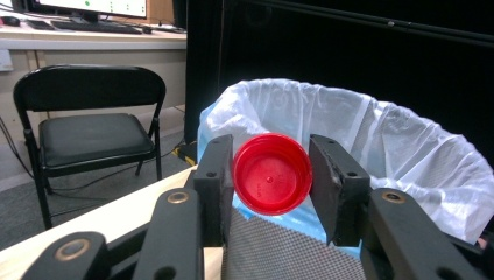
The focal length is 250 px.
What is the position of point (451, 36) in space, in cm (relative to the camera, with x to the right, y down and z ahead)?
(79.8, -39.8, 97.1)

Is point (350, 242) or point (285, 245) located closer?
point (350, 242)

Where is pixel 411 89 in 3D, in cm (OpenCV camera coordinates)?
(72.8, -22.0, 109.8)

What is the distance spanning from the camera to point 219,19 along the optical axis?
56.76 inches

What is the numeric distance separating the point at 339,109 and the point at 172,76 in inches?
62.49

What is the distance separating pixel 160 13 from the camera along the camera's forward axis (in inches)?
79.18

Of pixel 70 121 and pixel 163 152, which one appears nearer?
pixel 70 121

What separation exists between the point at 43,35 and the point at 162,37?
624 mm

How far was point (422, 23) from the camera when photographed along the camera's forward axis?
102.9 centimetres

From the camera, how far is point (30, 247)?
0.353 meters

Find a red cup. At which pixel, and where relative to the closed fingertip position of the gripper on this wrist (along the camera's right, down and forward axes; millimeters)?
(271, 174), offset (-1, 7, -13)

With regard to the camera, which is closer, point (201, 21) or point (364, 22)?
point (364, 22)

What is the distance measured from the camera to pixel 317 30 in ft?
4.196

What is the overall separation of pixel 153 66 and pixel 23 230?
42.12 inches

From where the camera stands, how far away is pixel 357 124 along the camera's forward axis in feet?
1.132

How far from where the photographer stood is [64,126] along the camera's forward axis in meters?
1.052

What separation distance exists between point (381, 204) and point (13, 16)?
1.609 m

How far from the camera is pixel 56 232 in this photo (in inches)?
14.99
